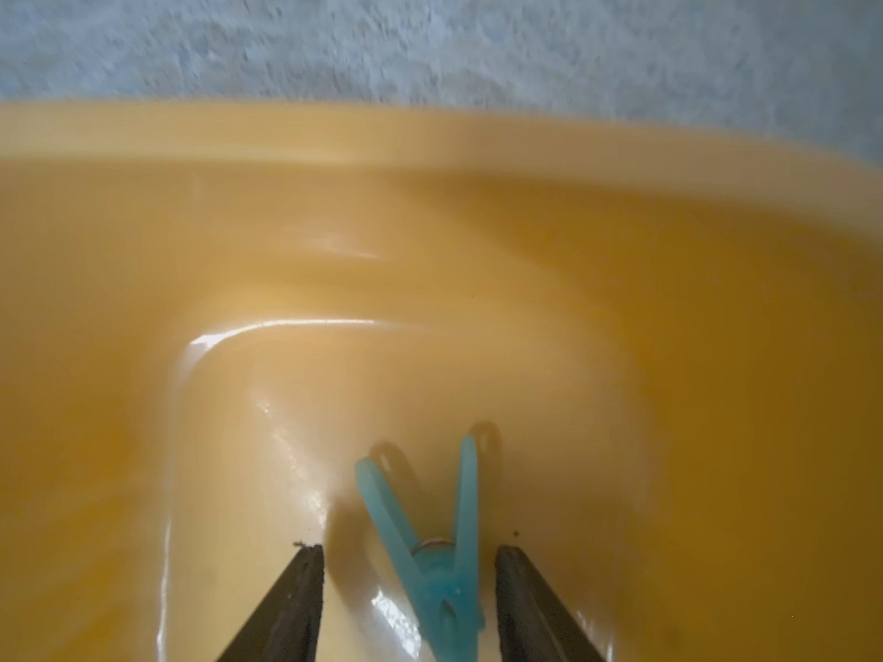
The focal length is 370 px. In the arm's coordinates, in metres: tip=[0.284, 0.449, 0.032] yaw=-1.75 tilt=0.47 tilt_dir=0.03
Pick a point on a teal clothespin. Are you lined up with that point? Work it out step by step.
Teal clothespin: pixel (439, 572)
Where the gripper would land: (411, 560)
Offset right in the picture ≈ 0.008 m
Offset up in the picture ≈ -0.003 m
Picture right, in the arm's axes = (cos(yaw), sin(yaw)) = (cos(-1.75), sin(-1.75)) = (-0.178, -0.984)
Picture up, in the arm's axes = (-sin(yaw), cos(yaw)) = (0.984, -0.178)
Move = offset right × picture right + offset up × picture up = 0.008 × (-0.178, -0.984) + (-0.003) × (0.984, -0.178) = (-0.004, -0.007) m
New position = tip + move = (0.284, 0.449) + (-0.004, -0.007) = (0.280, 0.442) m
Length of the move = √((-0.004)² + (-0.007)²) = 0.008 m
Lined up (within 0.02 m)? 0.008 < 0.02, so yes
